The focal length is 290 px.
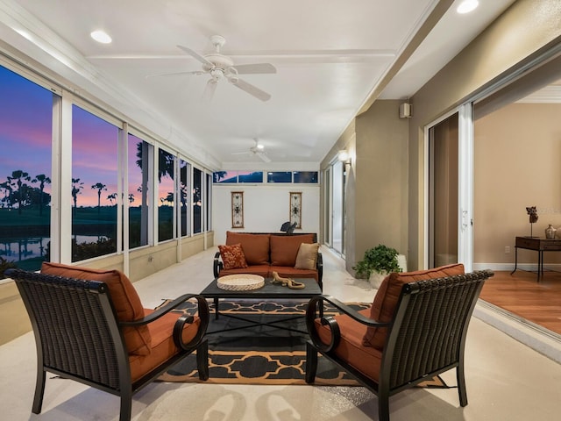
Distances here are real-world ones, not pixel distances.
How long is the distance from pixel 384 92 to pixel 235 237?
339 cm

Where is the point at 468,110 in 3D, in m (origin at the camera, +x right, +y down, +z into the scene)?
(2.34, -1.25, 3.62)

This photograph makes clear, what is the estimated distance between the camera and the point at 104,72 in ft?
12.2

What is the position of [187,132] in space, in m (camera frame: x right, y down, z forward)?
(-2.16, -1.80, 6.74)

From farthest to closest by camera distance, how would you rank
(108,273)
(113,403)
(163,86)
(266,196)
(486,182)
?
(266,196), (486,182), (163,86), (113,403), (108,273)

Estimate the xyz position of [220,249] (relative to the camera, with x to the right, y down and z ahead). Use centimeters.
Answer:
(-83, 54, 402)

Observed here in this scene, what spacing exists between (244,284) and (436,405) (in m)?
1.71

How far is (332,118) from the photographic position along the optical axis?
5590mm

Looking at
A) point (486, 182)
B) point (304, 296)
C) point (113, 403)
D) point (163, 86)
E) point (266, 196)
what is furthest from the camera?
point (266, 196)

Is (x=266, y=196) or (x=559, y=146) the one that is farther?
(x=266, y=196)

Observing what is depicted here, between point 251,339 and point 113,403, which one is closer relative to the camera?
point 113,403

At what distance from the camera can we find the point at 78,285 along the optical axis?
1.40 m

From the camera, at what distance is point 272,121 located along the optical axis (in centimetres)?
588

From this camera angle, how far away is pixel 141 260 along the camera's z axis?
5.29 m

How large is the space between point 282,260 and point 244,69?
8.12 feet

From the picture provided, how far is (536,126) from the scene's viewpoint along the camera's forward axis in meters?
4.72

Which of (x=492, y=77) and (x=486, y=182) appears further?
(x=486, y=182)

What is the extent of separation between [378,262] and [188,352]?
3516 millimetres

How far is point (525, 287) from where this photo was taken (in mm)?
4070

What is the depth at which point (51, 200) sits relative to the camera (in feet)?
11.1

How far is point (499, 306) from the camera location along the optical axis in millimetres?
3297

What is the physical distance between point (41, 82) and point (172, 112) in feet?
7.64

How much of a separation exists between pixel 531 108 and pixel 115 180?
6736 millimetres
